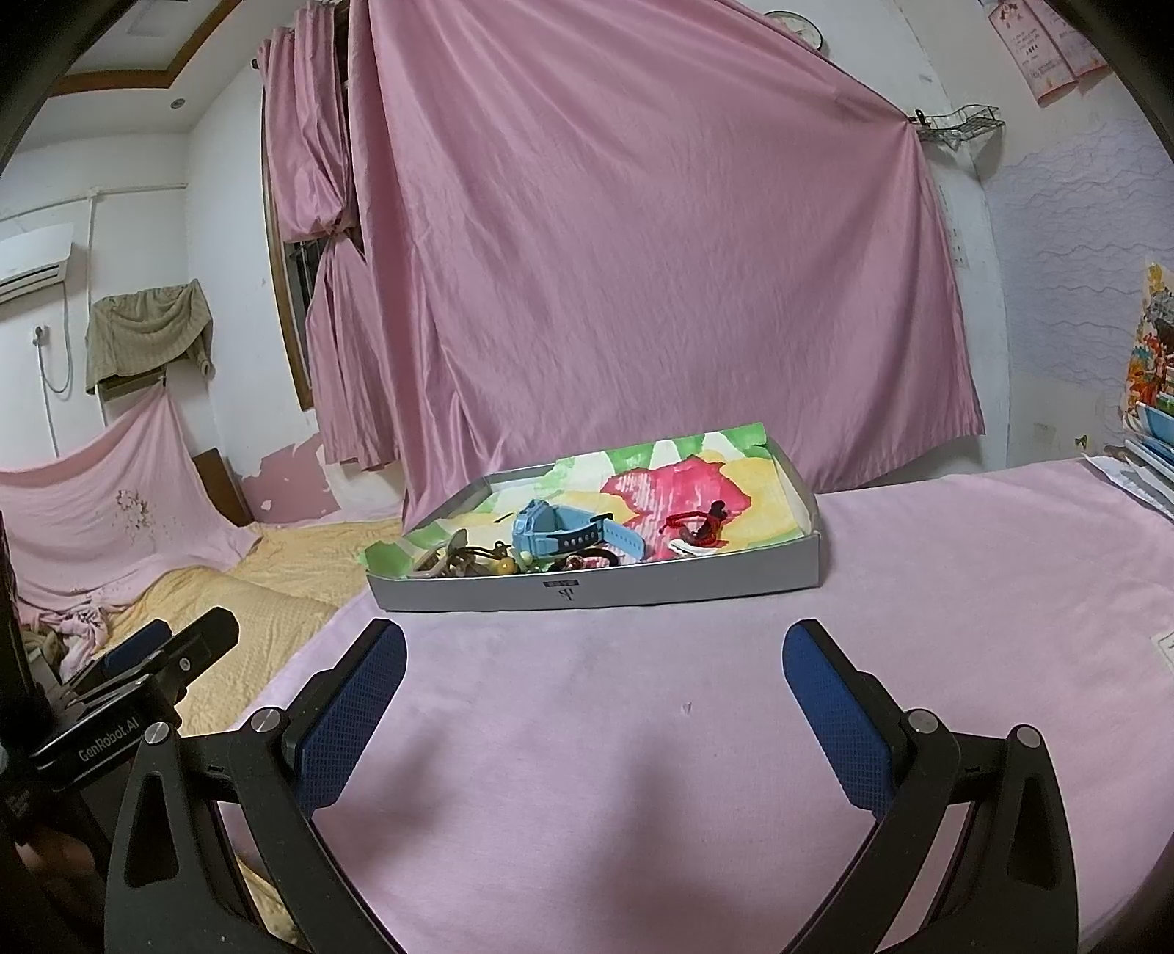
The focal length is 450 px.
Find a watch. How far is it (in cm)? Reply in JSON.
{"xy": [548, 531], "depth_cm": 37.7}
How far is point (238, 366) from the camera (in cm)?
170.4
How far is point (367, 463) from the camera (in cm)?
149.4
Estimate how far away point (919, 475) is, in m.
1.065
